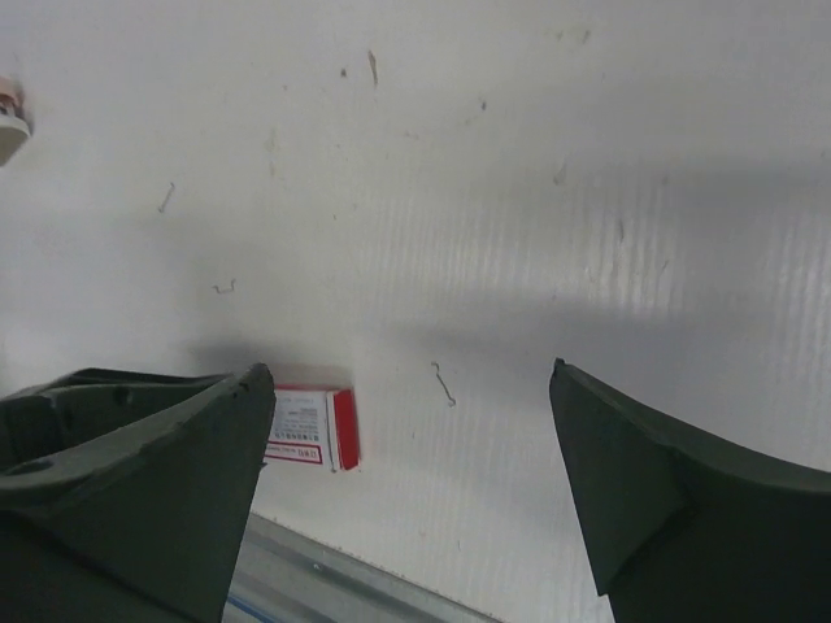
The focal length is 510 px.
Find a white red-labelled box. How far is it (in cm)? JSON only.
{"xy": [316, 418], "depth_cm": 23.7}
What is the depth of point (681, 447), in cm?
8.5
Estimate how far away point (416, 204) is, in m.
0.216
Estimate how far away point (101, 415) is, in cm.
18.1
